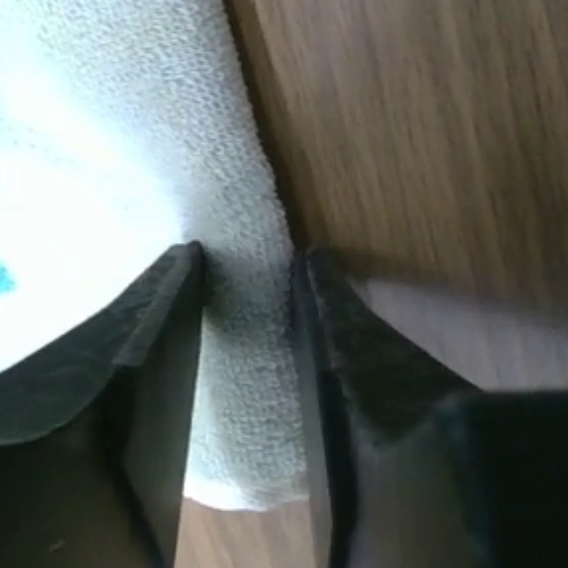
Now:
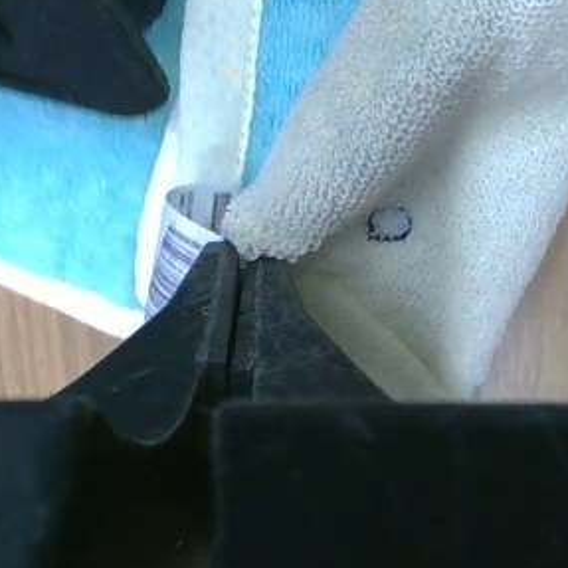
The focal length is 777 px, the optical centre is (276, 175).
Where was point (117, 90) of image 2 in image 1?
moved
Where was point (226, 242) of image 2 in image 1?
moved
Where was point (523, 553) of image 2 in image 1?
on the gripper
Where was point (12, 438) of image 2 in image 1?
on the gripper
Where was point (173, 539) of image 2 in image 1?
on the gripper
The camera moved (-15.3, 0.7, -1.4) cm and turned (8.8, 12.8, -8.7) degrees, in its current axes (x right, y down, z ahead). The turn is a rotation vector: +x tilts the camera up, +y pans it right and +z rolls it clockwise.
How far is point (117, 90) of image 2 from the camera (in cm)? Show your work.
Same point in image 1: it moved, so can't triangulate
Estimated depth ≈ 16.1 cm
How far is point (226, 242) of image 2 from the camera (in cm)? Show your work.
Same point in image 1: it moved, so can't triangulate
Estimated depth ≈ 14.4 cm
